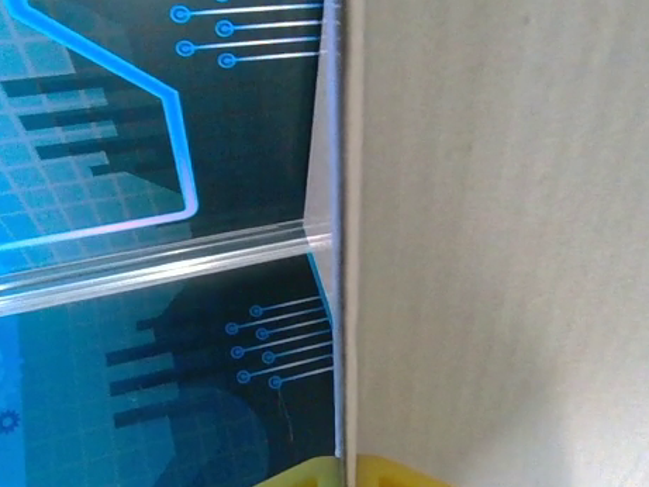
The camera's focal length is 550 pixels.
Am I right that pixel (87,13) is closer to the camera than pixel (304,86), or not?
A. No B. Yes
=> B
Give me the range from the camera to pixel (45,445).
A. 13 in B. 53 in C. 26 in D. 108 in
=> C
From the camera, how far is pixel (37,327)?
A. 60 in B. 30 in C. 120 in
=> B
